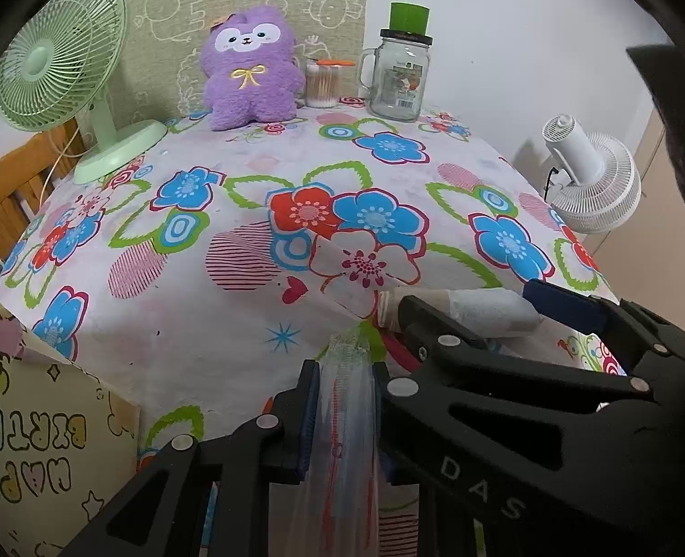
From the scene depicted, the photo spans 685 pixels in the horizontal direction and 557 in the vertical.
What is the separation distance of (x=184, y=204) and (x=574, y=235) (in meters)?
0.391

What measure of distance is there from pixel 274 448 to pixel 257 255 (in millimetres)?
127

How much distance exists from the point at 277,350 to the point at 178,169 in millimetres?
239

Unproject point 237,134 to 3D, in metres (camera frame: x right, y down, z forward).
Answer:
(-0.131, -0.183, 0.302)

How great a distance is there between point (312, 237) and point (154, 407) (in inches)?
5.55

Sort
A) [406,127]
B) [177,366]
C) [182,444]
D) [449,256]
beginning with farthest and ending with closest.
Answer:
[406,127] > [449,256] > [177,366] > [182,444]

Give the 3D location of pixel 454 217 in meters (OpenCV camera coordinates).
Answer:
(0.091, -0.050, 0.211)

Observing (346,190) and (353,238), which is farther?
(346,190)

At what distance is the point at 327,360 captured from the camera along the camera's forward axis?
12.2 centimetres

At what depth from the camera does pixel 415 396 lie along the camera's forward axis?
0.061 meters

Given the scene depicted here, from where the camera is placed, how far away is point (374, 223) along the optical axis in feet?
0.648

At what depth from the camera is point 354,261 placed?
17.2 centimetres

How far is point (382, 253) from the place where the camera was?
0.586ft

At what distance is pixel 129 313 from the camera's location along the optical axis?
0.136m

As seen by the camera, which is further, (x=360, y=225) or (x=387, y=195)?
(x=387, y=195)

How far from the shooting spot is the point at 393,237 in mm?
189

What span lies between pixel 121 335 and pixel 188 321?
0.163ft

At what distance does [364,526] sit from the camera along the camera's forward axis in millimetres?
76

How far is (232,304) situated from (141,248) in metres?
0.104

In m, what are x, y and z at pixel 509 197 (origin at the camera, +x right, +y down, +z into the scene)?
(0.176, -0.089, 0.250)

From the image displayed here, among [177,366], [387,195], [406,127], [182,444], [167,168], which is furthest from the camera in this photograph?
[406,127]

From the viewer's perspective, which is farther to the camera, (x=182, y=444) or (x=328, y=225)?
(x=328, y=225)

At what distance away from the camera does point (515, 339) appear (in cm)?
14.3
